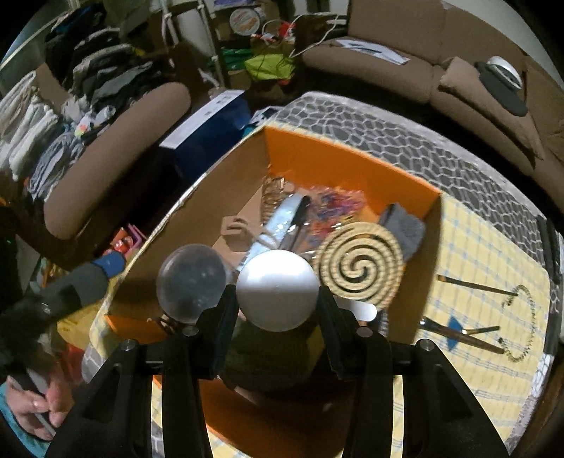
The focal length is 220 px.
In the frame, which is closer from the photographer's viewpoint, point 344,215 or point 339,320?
point 339,320

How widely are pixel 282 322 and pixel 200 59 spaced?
4.651 ft

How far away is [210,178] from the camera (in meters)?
0.229

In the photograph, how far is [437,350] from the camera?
0.057 metres

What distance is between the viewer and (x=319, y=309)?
10.2cm

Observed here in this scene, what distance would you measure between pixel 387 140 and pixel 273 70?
3.139 ft

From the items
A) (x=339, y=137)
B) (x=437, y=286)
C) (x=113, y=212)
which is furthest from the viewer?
(x=113, y=212)

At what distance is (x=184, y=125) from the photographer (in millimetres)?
676

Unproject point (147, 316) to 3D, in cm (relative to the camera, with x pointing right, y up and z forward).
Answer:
(-15.4, -9.8, 21.2)

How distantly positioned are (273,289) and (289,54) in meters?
1.217

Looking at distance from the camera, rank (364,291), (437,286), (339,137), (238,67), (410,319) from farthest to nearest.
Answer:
(238,67), (339,137), (437,286), (364,291), (410,319)

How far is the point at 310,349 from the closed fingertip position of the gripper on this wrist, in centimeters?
8.9

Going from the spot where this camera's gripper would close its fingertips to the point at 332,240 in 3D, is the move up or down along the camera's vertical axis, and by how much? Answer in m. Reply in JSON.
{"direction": "up", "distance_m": 0.030}

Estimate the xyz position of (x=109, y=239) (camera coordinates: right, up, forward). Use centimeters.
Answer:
(-62.8, -2.0, 63.3)

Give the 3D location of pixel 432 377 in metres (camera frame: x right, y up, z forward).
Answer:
(0.052, -0.048, 0.046)

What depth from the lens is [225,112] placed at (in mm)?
733

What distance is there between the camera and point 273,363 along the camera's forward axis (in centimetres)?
17.0

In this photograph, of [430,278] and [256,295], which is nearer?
[256,295]

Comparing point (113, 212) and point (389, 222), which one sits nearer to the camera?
point (389, 222)

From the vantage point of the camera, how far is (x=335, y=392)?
15.6 cm

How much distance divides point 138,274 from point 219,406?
6.01 inches

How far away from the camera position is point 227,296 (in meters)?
0.103

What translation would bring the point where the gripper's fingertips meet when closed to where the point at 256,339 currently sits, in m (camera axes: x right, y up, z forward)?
(-0.020, -0.059, 0.052)

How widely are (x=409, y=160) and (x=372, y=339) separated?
0.374 m

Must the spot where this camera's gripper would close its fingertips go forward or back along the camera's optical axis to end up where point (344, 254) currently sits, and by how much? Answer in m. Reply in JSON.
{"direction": "forward", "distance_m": 0.071}

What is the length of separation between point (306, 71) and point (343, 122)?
0.718m

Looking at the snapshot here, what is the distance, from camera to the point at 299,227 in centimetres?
24.5
